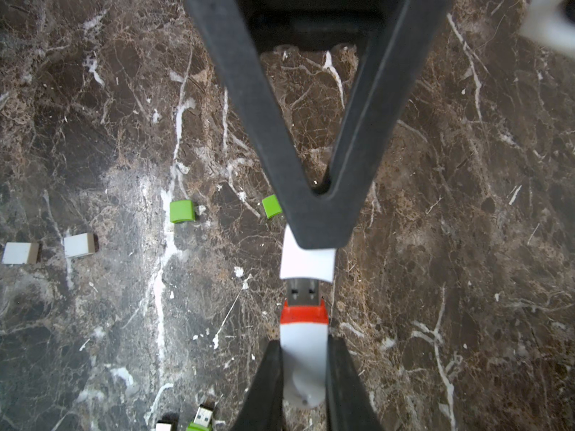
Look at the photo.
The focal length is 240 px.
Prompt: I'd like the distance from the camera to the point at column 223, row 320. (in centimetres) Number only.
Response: 21.4

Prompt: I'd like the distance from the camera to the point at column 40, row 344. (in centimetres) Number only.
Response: 20.8

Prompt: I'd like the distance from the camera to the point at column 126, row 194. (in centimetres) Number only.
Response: 22.6

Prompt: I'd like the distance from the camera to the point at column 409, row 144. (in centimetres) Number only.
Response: 24.3

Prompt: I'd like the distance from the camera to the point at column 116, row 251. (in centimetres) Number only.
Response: 21.9

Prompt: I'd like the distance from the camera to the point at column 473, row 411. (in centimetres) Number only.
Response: 20.9

